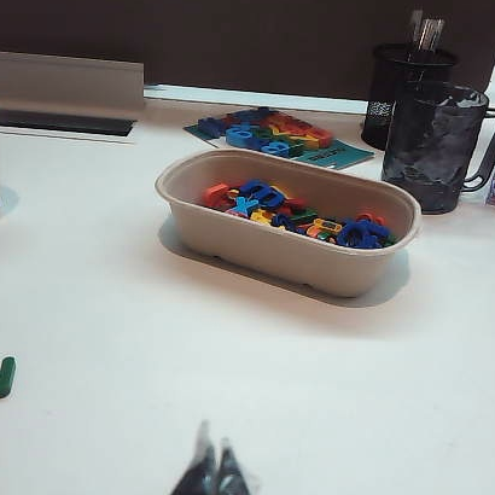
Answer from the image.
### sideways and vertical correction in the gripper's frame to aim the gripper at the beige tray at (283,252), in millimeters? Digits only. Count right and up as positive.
(15, -111)

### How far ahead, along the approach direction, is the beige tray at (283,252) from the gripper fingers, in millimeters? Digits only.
241

